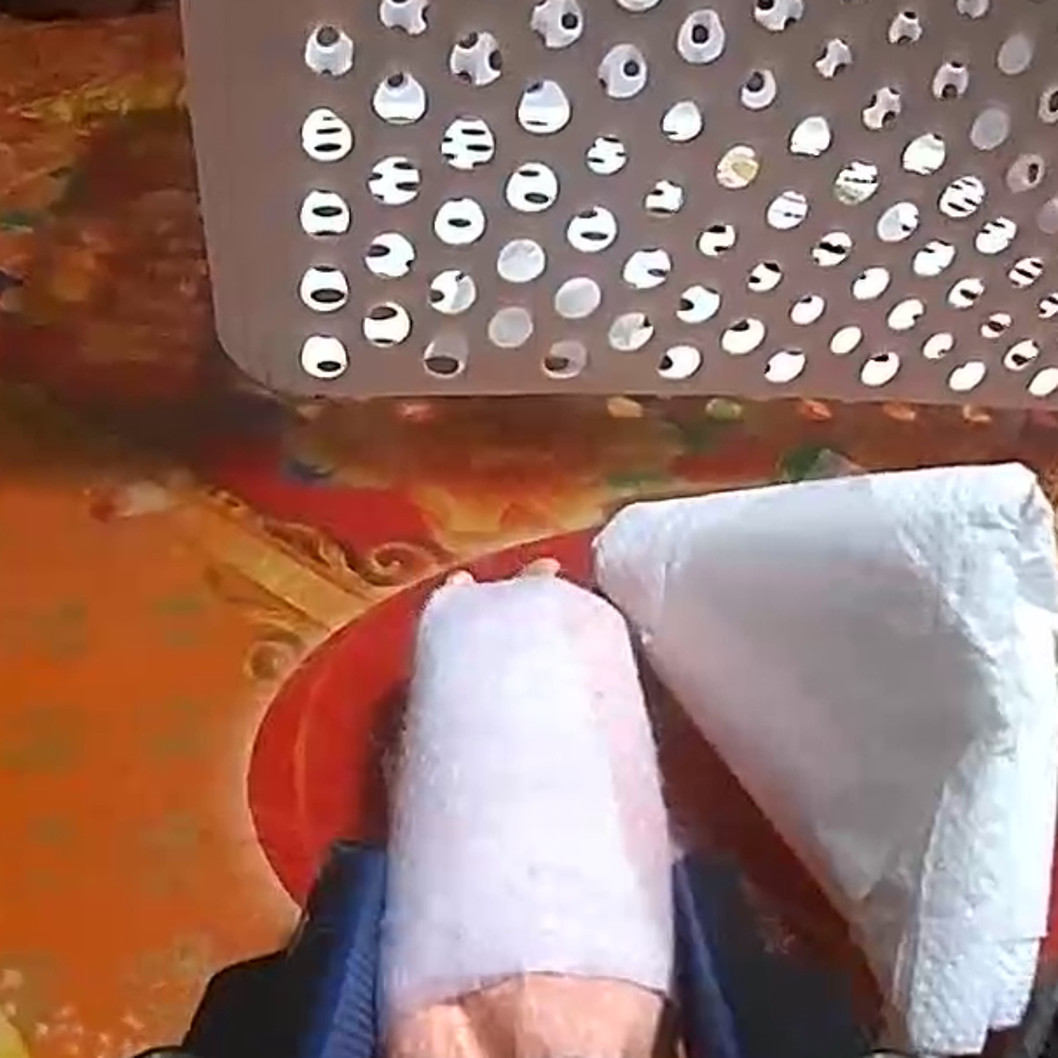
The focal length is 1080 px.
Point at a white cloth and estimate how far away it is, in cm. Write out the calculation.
Location: (859, 641)
Opposite edges: (819, 483), (861, 947)
Apparent size = sqrt((861 - 819)^2 + (947 - 483)^2) = 466 px
Physical size ≈ 6.1 cm
Depth = focal length * physical size / apparent size = 1080 * 6.1 / 466 = 14.1 cm
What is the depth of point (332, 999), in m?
0.092
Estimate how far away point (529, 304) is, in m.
0.192
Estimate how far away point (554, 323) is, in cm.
19.6
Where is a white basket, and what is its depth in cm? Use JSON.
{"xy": [557, 89], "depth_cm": 15.8}
